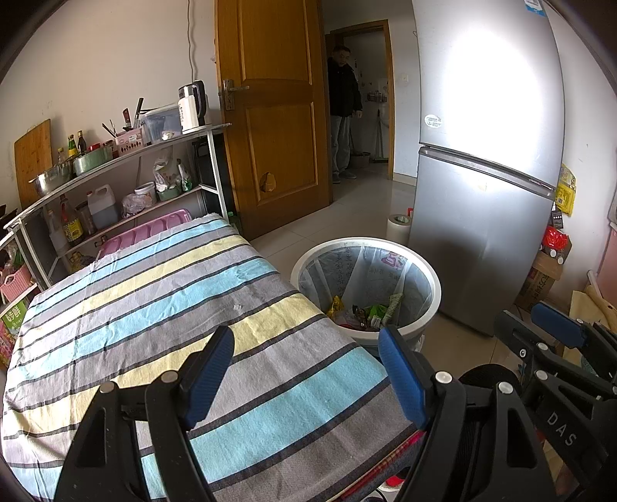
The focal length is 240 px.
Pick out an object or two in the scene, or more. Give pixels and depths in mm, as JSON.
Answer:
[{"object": "bin", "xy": [366, 286], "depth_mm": 487}]

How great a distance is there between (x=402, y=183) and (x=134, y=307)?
269.5cm

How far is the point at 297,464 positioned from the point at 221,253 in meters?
0.327

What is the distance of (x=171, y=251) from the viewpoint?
1.314ft

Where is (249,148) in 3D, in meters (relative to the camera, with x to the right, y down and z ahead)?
(-0.313, -0.655, 1.197)

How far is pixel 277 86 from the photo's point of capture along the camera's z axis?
110.6 cm

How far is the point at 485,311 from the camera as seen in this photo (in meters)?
0.678

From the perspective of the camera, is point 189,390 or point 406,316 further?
point 406,316

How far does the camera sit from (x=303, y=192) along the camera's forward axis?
1601 mm

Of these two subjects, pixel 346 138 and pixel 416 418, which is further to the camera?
pixel 346 138

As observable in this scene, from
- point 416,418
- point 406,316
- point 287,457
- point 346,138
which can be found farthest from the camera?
point 346,138

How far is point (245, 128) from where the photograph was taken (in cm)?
111.7

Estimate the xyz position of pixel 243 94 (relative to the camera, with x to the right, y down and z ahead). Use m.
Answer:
(-0.332, -0.920, 1.002)

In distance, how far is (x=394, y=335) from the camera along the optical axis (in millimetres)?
101

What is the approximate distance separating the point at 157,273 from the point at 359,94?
8.902ft

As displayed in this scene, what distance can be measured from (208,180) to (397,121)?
6.703 ft

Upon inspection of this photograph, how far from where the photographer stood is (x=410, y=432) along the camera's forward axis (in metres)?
0.141

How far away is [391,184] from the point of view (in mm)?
2342
